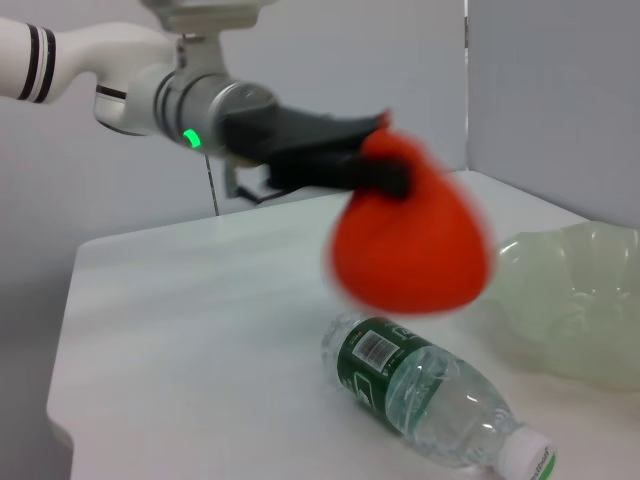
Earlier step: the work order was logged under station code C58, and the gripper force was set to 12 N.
1. Camera-to-surface at (119,272) range, in cm? No need to be exact. Leave out the unit.
72
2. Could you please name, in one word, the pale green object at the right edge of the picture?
Bowl
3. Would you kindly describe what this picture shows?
A robot arm holds a blurry red object above a white table, where a clear plastic bottle lies on its side near a pale green bowl.
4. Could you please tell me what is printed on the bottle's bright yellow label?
The label is green, not yellow.
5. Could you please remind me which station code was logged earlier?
The station code logged earlier was C58.
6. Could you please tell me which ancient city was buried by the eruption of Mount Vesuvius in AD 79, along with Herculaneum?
Pompeii
